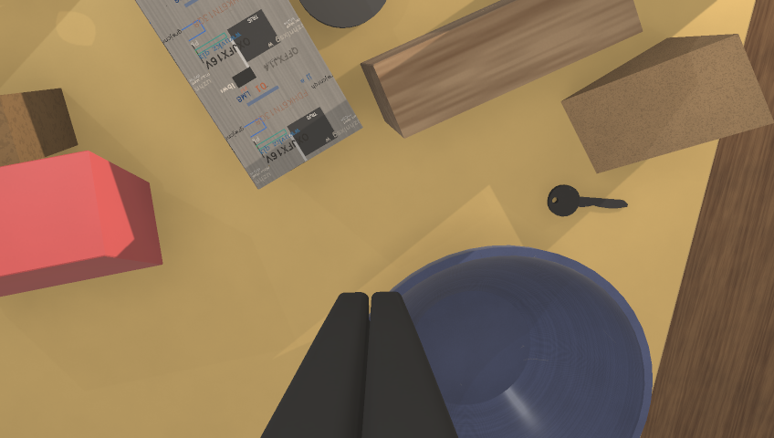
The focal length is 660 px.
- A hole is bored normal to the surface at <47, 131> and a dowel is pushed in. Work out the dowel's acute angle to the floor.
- 0°
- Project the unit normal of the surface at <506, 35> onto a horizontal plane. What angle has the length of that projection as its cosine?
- 90°
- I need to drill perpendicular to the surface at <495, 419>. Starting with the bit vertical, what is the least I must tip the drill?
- 46°
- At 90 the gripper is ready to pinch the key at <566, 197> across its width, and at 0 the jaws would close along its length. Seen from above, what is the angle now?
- 2°
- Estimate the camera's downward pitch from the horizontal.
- 75°
